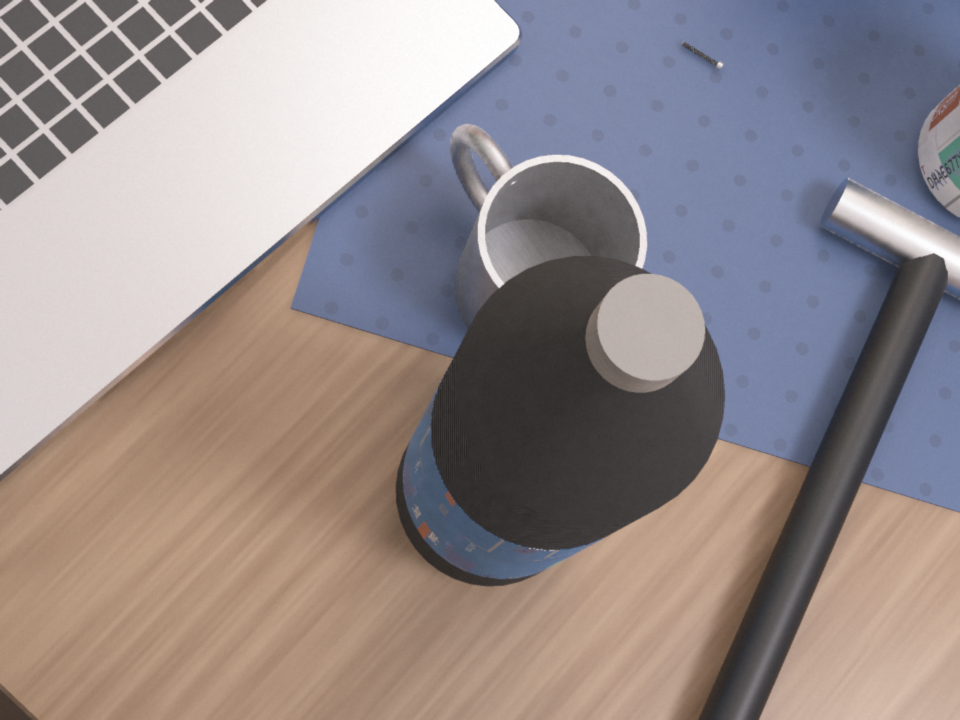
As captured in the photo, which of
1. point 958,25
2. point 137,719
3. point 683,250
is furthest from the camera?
point 958,25

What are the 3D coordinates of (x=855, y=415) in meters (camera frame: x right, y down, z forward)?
(0.176, 0.026, 0.726)

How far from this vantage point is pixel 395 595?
704 mm

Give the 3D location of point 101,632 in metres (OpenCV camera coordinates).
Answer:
(-0.167, 0.120, 0.683)

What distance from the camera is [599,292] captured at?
45.6 cm

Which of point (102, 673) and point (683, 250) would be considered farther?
point (683, 250)

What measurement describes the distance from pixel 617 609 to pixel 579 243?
6.91 inches

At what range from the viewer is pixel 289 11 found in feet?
2.45

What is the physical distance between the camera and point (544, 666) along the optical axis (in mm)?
706

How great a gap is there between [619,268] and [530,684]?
277 millimetres

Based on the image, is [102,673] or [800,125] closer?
[102,673]

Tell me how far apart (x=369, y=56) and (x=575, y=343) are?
34.5 cm

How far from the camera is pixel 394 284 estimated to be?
73.5 cm

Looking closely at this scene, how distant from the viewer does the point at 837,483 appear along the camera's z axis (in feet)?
2.35

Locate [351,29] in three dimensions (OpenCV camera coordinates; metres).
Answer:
(-0.062, -0.160, 0.749)

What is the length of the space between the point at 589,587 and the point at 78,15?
0.36m

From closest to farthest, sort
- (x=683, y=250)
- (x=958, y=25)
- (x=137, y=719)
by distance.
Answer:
1. (x=137, y=719)
2. (x=683, y=250)
3. (x=958, y=25)

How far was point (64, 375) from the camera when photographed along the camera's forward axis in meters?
0.69

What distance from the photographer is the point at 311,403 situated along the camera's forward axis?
0.72 meters

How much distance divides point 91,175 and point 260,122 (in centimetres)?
8.2

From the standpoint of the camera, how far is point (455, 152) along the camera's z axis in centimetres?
71.0

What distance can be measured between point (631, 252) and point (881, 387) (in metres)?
0.14
